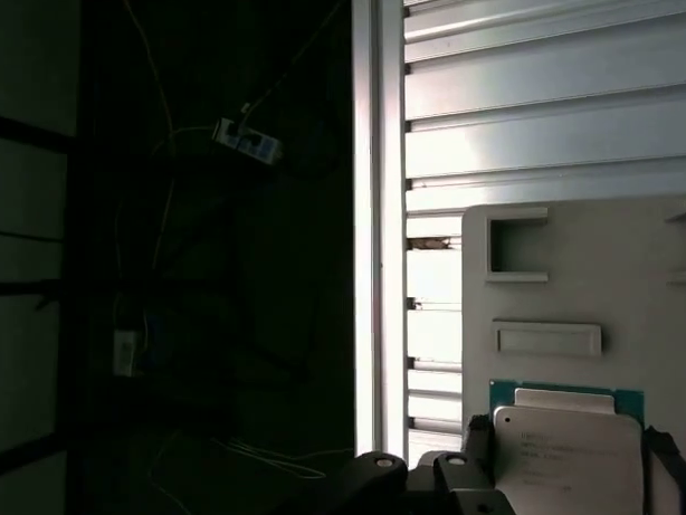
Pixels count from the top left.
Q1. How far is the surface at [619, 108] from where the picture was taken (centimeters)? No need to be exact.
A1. 24 cm or so.

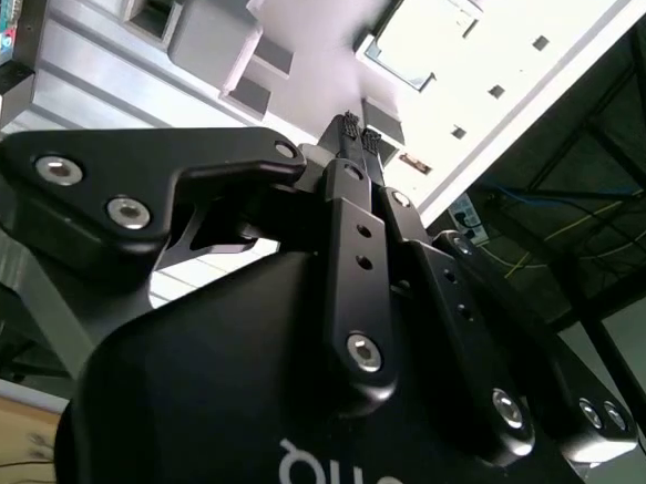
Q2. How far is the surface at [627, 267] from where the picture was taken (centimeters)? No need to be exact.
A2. 154 cm or so.

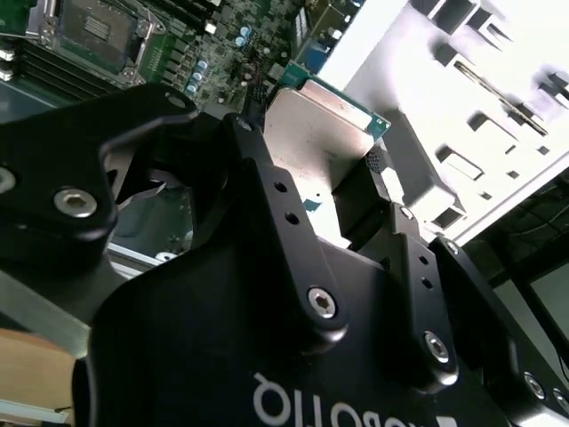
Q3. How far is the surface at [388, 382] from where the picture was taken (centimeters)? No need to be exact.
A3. 7 cm or so.

